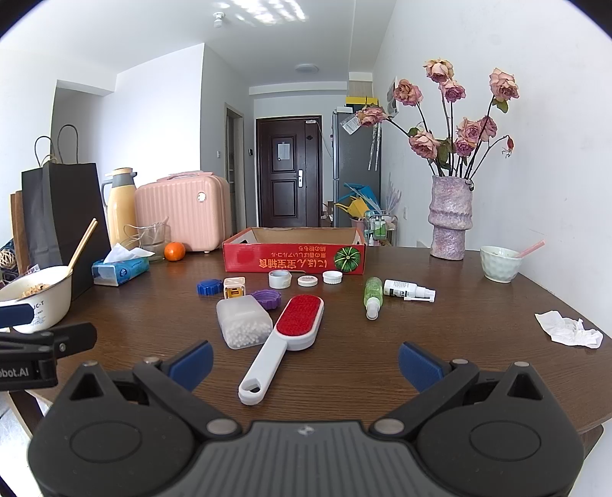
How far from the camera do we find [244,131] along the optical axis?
412.8 cm

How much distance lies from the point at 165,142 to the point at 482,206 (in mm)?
3167

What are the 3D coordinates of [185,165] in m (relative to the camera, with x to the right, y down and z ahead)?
(-1.346, -1.224, 2.786)

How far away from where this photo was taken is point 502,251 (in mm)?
622

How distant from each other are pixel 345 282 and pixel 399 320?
0.608 feet

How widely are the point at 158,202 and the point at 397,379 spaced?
0.822 meters

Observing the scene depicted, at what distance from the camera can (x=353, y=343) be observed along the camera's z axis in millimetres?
370

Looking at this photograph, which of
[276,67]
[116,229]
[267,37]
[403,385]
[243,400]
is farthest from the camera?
[276,67]

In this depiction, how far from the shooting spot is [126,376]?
7.4 centimetres

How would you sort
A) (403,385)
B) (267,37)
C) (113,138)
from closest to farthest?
1. (403,385)
2. (267,37)
3. (113,138)

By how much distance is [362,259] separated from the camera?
0.622 meters

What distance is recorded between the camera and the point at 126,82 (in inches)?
95.72

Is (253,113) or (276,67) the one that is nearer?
(276,67)

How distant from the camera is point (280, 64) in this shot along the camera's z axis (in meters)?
3.218

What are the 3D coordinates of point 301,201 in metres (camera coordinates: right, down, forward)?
(-0.108, -1.336, 5.001)

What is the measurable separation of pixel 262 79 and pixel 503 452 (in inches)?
196.87

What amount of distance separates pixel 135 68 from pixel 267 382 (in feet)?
13.286

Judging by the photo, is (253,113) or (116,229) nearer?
(116,229)

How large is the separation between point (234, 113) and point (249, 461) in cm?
449.3

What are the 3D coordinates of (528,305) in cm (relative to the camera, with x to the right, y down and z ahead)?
(45.2, 6.0, 45.2)

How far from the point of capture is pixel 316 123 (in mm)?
4499

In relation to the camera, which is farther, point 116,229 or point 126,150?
point 126,150

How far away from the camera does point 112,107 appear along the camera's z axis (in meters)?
2.539
